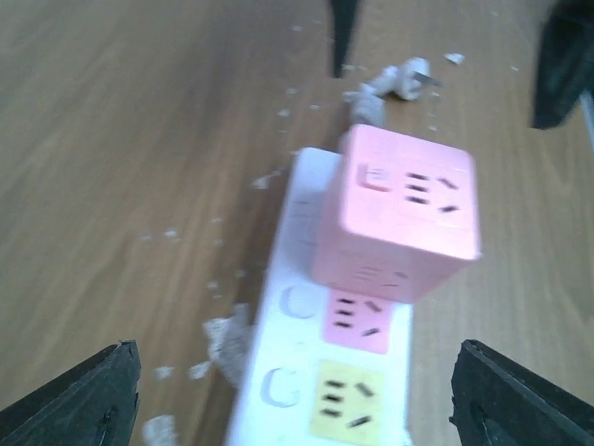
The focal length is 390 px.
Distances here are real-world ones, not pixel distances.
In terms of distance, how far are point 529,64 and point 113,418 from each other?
0.44m

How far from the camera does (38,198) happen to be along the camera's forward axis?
23.8cm

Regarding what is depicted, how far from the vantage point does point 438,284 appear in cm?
18.0

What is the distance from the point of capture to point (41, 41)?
30.1cm

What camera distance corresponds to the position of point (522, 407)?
66 millimetres

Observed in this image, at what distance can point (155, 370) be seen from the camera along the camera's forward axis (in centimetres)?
20.1

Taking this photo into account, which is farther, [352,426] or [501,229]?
[501,229]

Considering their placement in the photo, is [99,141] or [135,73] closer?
[99,141]

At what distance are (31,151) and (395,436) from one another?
273mm

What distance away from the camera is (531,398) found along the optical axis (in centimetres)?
6.4

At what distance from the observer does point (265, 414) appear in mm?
171

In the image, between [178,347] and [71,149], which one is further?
[71,149]

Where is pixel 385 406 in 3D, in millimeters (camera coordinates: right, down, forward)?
(41, 85, 181)

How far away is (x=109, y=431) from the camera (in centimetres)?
8.1

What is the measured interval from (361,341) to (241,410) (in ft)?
0.21

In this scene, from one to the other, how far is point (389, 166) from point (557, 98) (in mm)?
76

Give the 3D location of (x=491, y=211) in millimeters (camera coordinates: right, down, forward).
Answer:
(141, -8, 285)

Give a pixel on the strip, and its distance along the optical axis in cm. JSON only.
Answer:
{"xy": [303, 384], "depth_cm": 18.0}
